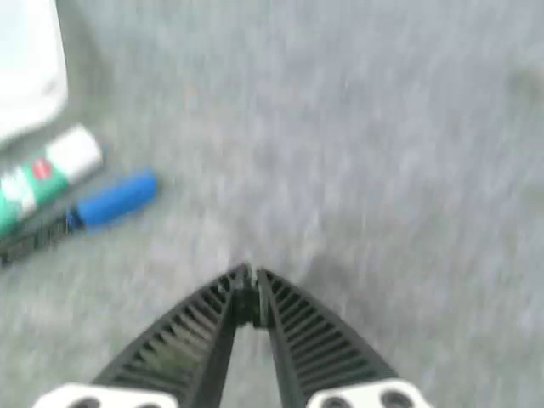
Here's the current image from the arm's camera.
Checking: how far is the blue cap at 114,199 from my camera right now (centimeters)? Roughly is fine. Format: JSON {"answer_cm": 21}
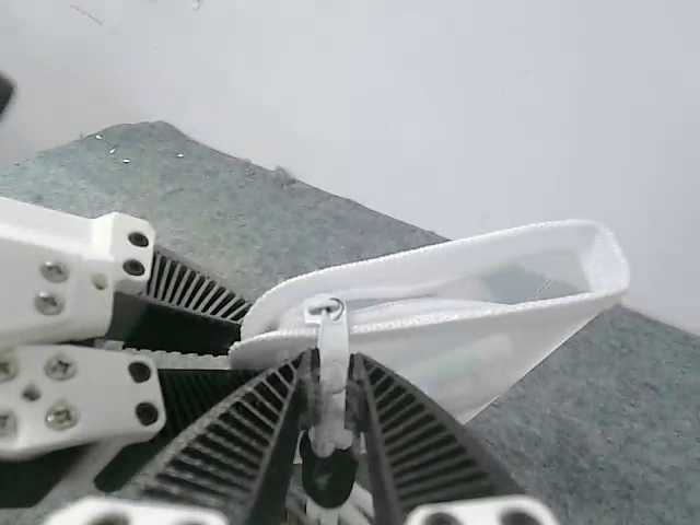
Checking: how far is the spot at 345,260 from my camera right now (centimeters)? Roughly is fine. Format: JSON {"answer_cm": 47}
